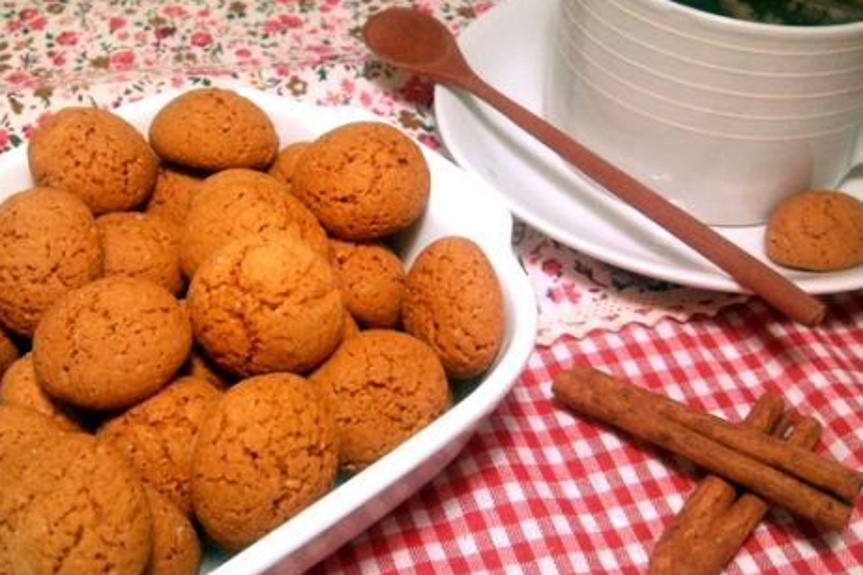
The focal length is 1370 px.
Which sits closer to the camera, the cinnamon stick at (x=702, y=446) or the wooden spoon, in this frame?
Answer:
the cinnamon stick
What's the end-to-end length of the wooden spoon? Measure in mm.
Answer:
Probably 159 mm.
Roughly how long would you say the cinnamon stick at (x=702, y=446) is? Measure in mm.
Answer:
Somewhere around 82 mm.
